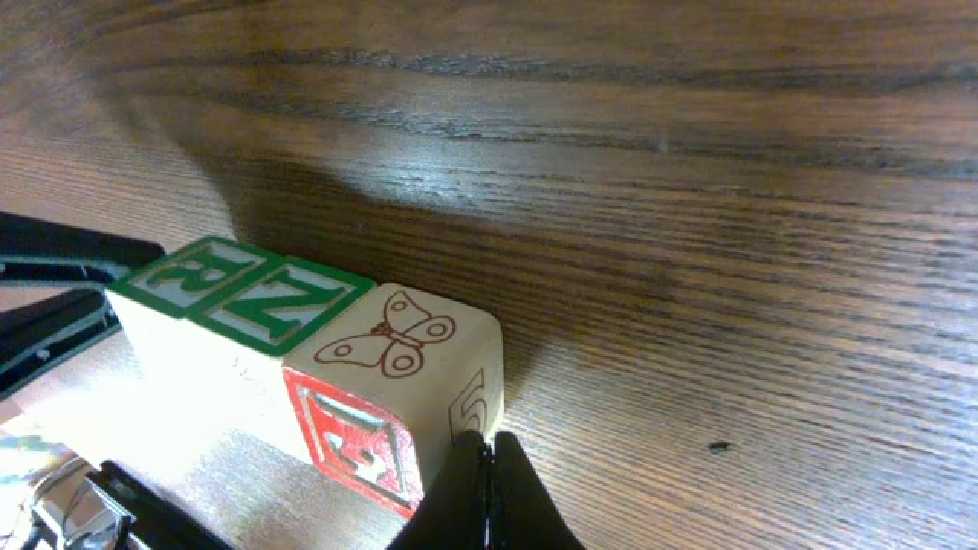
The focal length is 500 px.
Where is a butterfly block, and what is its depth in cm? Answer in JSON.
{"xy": [395, 373], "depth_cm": 8.6}
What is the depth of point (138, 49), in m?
0.122
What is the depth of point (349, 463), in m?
0.096
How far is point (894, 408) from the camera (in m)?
0.067
